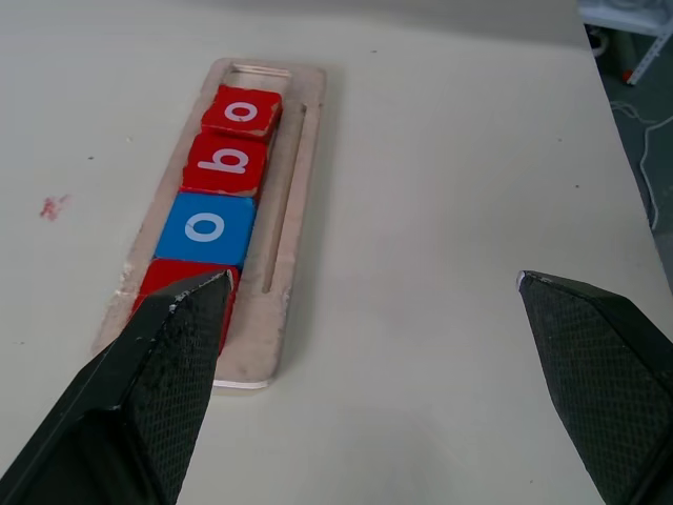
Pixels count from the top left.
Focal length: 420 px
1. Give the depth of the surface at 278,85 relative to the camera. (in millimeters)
208 millimeters
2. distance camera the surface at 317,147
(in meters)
0.187 meters
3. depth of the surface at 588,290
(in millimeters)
79 millimeters
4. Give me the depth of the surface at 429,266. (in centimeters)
16.2 centimeters
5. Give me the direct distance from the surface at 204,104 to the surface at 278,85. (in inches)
1.5 inches
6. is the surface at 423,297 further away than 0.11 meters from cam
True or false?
True
